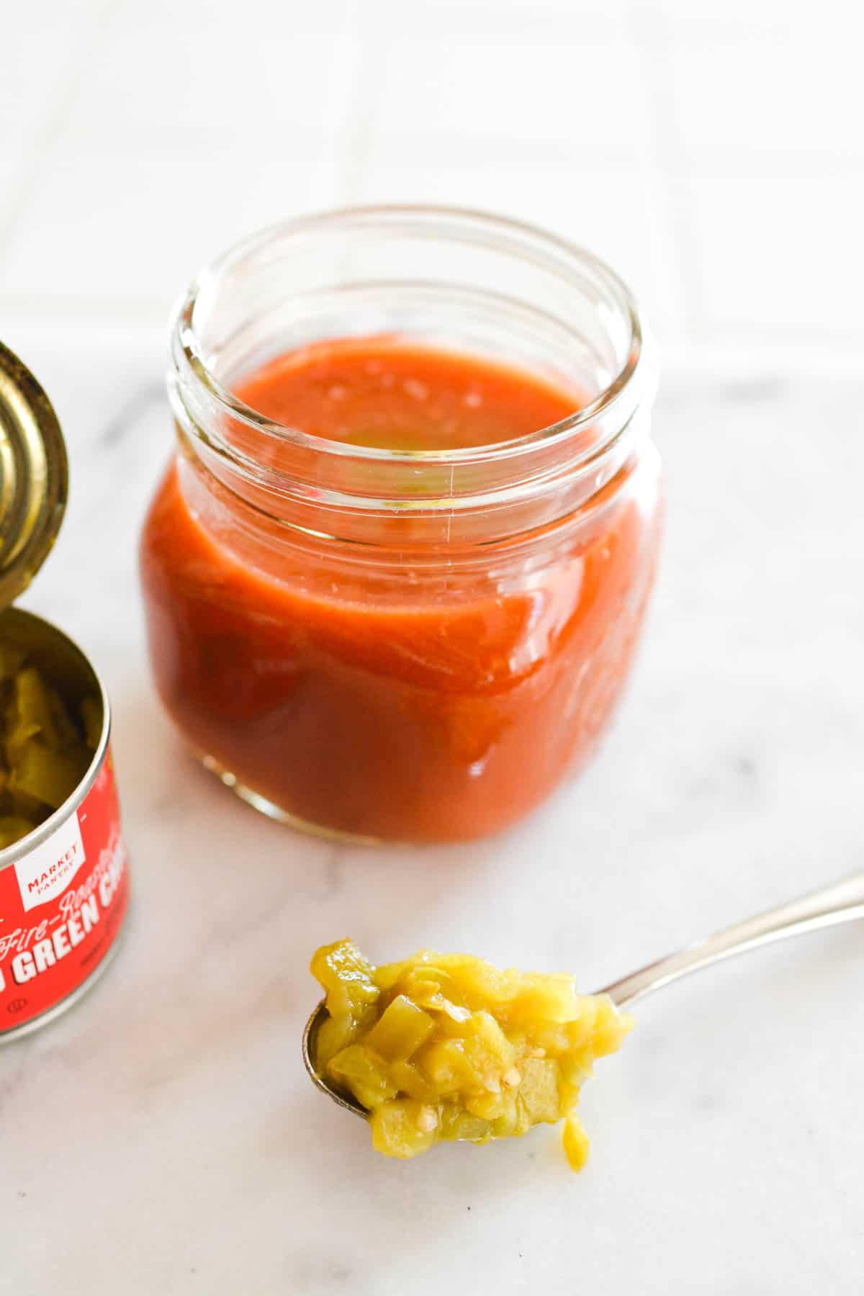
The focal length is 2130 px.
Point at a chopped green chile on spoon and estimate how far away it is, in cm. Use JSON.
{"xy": [459, 1046], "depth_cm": 33.7}
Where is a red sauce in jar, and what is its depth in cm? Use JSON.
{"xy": [398, 646], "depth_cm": 36.1}
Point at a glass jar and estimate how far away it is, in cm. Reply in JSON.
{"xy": [400, 550], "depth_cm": 35.8}
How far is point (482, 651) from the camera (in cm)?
36.4
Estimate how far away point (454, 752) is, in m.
0.372
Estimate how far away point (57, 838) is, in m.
0.337
